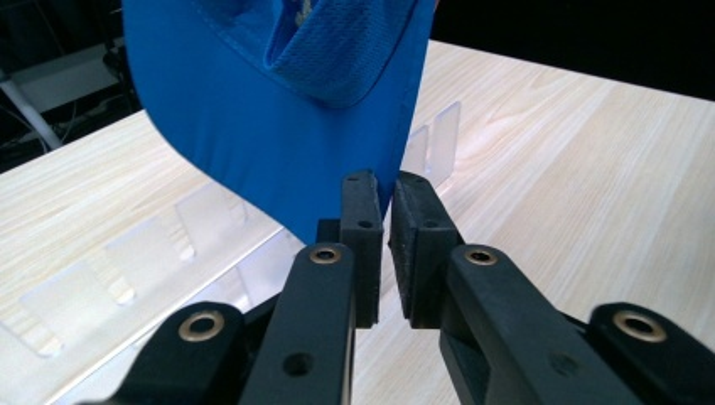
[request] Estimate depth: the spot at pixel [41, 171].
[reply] Looks like 35.7 cm.
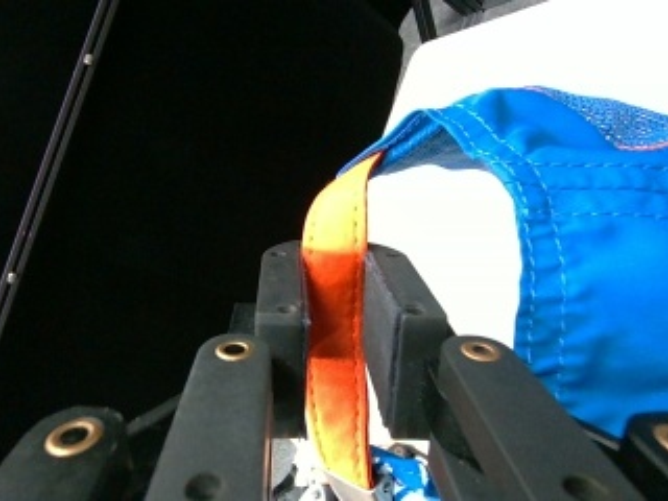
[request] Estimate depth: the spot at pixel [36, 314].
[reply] Looks like 102.3 cm.
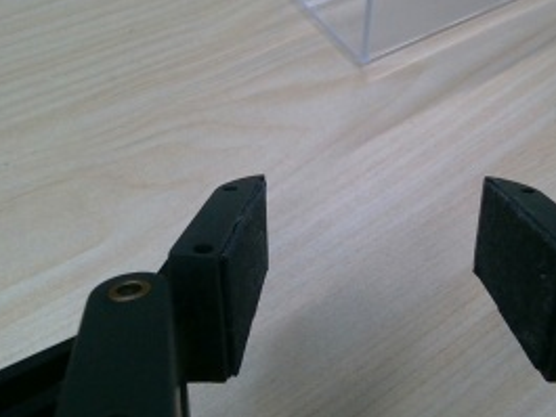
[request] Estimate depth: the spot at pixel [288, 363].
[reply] Looks like 11.8 cm.
